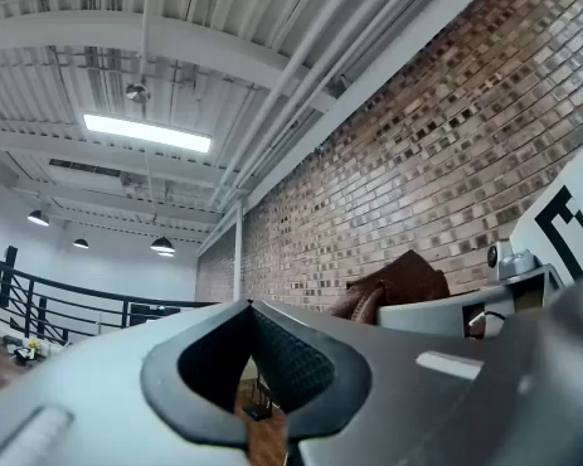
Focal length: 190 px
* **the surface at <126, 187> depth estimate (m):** 2.33
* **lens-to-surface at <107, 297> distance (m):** 1.70
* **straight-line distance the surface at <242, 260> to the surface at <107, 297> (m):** 1.99
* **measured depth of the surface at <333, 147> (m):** 1.49
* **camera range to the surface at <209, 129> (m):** 1.97
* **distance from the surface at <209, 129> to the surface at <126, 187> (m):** 1.84
